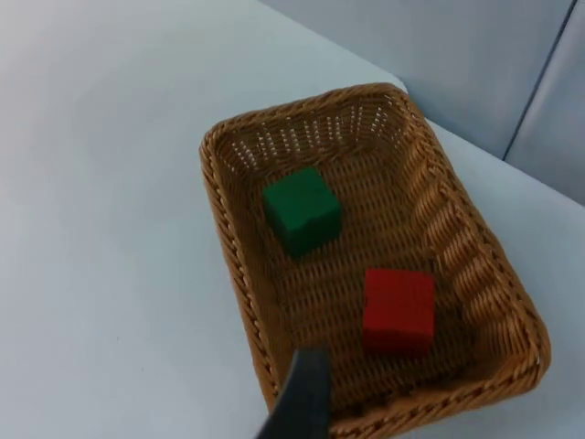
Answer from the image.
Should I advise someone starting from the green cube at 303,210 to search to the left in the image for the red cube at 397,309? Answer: No
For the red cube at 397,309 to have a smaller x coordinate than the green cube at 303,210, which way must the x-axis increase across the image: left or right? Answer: Left
